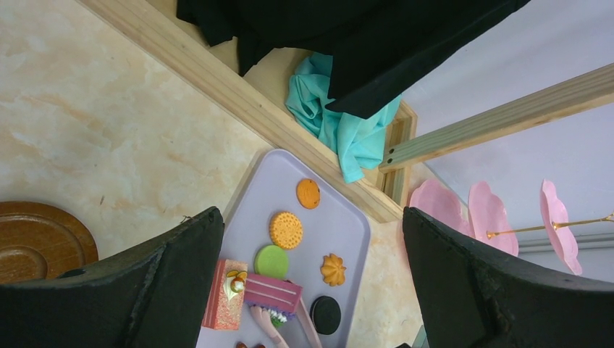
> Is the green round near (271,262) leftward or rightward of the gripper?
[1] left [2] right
1
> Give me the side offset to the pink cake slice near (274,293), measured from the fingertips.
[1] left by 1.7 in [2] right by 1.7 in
1
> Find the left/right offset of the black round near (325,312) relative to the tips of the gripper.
Right by 0.7 in
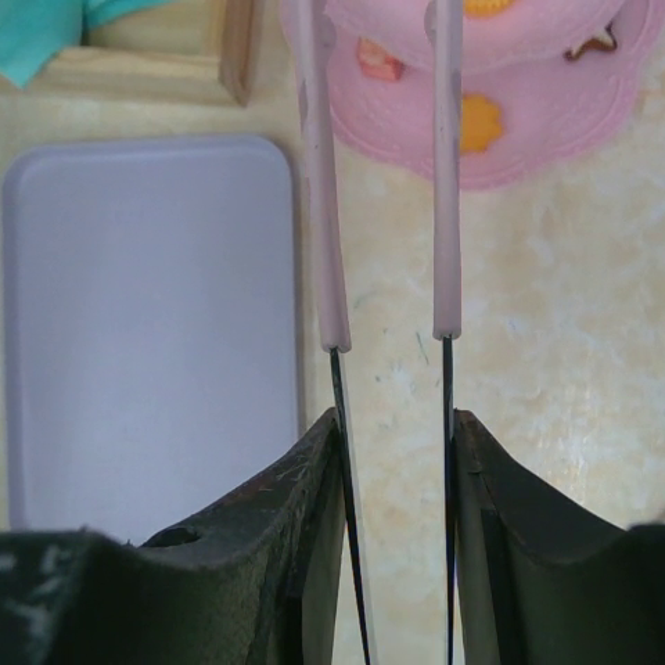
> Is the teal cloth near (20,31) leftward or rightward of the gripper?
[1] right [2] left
2
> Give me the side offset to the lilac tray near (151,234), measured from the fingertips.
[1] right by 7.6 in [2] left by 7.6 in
2
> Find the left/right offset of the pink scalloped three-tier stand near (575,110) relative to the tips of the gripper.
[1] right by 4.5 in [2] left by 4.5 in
1
